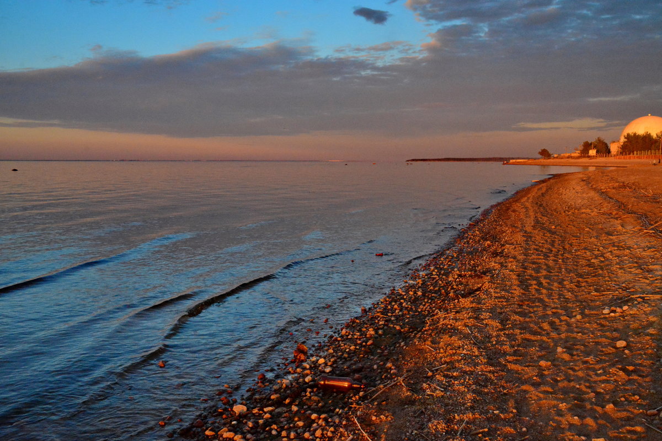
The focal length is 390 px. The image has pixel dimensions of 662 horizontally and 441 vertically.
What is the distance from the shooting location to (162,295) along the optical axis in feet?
45.0

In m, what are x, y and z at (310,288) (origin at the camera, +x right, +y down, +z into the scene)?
(-0.76, 2.54, 14.82)

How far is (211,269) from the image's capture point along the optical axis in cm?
1697

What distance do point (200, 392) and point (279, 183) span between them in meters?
65.8

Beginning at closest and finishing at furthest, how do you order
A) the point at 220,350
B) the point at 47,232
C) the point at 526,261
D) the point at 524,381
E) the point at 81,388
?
the point at 524,381
the point at 81,388
the point at 220,350
the point at 526,261
the point at 47,232

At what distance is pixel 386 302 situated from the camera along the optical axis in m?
12.5

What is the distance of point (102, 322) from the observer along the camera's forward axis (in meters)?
11.5

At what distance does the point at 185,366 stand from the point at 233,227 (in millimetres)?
18513

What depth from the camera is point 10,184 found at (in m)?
60.1

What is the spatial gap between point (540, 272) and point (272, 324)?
8383 millimetres

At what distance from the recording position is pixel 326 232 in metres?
26.0

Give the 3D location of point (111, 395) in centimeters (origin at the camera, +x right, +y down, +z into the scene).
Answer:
(-443, 354, 796)

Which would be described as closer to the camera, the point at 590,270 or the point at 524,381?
the point at 524,381

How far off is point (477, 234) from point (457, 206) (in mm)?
17726

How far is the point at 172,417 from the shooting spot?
719 cm

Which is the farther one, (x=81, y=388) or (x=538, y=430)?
(x=81, y=388)

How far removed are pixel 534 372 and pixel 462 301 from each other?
4559 mm

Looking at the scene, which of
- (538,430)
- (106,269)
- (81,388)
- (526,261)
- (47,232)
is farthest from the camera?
(47,232)

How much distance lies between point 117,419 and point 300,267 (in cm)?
1078

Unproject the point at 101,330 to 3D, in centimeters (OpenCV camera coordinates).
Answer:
(-640, 307, 1100)

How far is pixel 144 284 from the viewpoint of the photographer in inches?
587

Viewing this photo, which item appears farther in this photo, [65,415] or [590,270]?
[590,270]

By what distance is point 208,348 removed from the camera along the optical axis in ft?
32.7
